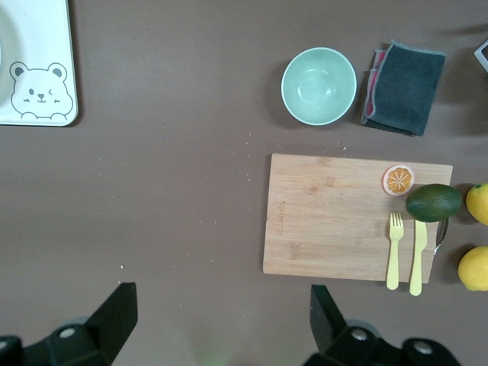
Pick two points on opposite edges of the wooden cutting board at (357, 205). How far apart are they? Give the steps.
Actual size ≈ 23.7 cm
Edge pixels: (353, 278), (361, 159)
Size in the image = sqrt((361 - 353)^2 + (278 - 159)^2) = 119 px
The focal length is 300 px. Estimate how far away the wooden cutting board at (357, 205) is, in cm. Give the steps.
Depth = focal length * actual size / size in the image = 300 * 23.7 / 119 = 59.7 cm
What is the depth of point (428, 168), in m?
0.53
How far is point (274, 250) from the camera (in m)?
0.58
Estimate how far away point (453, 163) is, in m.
0.54
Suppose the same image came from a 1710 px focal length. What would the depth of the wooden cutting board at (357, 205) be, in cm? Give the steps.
Depth = focal length * actual size / size in the image = 1710 * 23.7 / 119 = 340.6 cm
